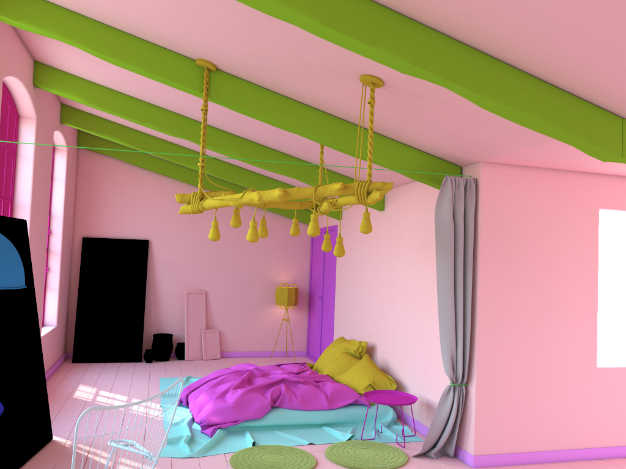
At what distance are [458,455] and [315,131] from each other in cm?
349

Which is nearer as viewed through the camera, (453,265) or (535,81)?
(535,81)

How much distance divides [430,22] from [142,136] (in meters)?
6.18

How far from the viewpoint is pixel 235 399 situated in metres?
6.02

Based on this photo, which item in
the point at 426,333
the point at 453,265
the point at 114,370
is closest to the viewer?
the point at 453,265

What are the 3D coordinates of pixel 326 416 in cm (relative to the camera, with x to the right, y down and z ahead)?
(16, 203, 624)

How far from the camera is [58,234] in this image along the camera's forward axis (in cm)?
880

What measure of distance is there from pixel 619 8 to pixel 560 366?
12.6 feet

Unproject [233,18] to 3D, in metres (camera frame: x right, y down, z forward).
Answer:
(-0.57, -1.60, 3.90)

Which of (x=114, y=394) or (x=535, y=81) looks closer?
(x=535, y=81)

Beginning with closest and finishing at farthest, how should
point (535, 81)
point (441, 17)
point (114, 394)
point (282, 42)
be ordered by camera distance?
point (441, 17) < point (535, 81) < point (282, 42) < point (114, 394)

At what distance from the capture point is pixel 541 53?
3194 mm

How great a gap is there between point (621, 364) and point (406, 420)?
95.5 inches

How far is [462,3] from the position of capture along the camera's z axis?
2955 mm

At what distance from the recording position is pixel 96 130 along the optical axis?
8229 millimetres

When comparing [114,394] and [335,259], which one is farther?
[335,259]

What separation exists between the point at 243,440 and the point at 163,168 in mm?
6041

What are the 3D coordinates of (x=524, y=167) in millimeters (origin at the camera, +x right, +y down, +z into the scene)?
(2106, -736, 5406)

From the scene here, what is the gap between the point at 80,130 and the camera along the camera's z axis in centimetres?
978

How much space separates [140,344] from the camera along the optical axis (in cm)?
971

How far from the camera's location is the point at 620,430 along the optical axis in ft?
18.5

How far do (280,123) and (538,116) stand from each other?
2.39 m

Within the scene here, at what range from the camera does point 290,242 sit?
1092 cm
